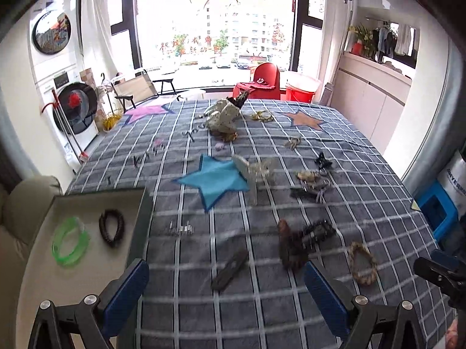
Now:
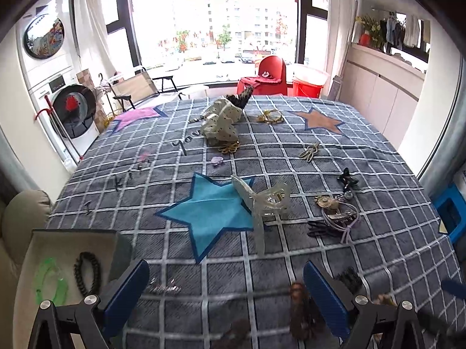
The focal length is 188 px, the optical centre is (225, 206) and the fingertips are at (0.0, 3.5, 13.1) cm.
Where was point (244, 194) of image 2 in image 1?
[241, 167]
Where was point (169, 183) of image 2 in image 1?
[182, 161]
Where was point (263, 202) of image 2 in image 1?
[255, 170]
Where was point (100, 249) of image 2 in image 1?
[124, 206]
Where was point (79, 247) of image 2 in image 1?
[103, 206]
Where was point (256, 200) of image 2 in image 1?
[250, 169]
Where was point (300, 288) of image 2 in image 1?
[285, 225]
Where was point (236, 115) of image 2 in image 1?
[235, 112]
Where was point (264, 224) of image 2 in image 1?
[256, 187]
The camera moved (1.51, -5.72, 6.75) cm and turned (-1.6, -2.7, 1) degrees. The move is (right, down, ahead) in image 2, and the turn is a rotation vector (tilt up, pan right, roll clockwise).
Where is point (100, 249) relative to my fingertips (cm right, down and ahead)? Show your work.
In image 1: (124, 206)
Lens distortion: too large to triangulate
Depth by eye ≈ 18.3 cm
Right of the camera ≈ -15.0 cm
Down from the camera ≈ 5.1 cm
Offset = (right, down, depth) - fingertips = (-15.0, 5.1, 18.3) - (0.0, 3.5, 13.1) = (-15.0, 1.6, 5.2) cm
Between the fingers? no
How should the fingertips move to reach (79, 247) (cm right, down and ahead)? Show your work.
In image 1: (103, 206)
Lens distortion: too large to triangulate
Depth by eye ≈ 18.3 cm
Right of the camera ≈ -19.0 cm
Down from the camera ≈ 5.3 cm
Offset = (right, down, depth) - fingertips = (-19.0, 5.3, 18.3) - (0.0, 3.5, 13.1) = (-19.0, 1.8, 5.2) cm
Between the fingers? no
